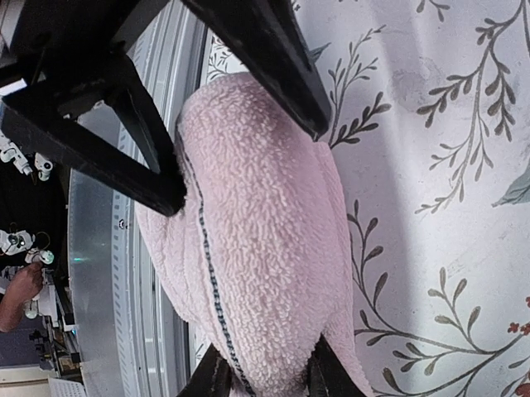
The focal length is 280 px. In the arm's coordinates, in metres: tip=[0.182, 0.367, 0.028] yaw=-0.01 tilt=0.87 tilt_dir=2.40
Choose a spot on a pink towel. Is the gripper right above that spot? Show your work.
Pink towel: pixel (252, 264)
Where the gripper would land: (270, 340)
Error right in the image ≈ 0.015 m, after correcting for the viewing angle (in raw pixels, the point is left of the landing spot)
Error up in the image ≈ 0.032 m
Image right, in the arm's axes = (cos(yaw), sin(yaw)) = (cos(-0.01), sin(-0.01)) = (1.000, -0.010)
Image up, in the arm's axes = (-sin(yaw), cos(yaw)) = (0.010, 1.000)
Move = error right × image right + error up × image up = 0.015 × (1.000, -0.010) + 0.032 × (0.010, 1.000) = (0.015, 0.032) m
Target = tip + move = (0.182, 0.367) + (0.015, 0.032) = (0.197, 0.399) m
Distance to move = √(0.015² + 0.032²) = 0.035 m
Lined up (within 0.02 m)? 0.035 ≥ 0.02, so no
